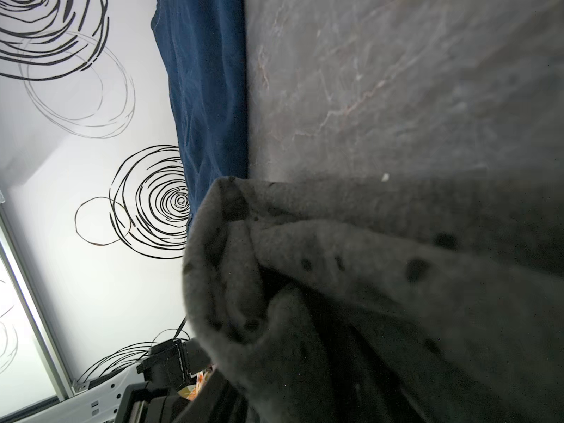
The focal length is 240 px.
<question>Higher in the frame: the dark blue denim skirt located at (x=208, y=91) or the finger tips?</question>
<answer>In the frame, the dark blue denim skirt located at (x=208, y=91) appears higher than the finger tips.</answer>
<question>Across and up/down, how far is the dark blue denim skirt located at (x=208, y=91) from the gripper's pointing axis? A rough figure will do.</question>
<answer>Shift 7 cm left and 8 cm up.</answer>
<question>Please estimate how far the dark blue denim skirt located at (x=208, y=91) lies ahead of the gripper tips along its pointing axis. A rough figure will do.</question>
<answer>Still 14 cm.</answer>
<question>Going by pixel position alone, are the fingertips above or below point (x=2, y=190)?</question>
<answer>The fingertips appear below point (x=2, y=190) in the image.</answer>
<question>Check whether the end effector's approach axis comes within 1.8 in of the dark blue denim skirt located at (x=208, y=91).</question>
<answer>No</answer>
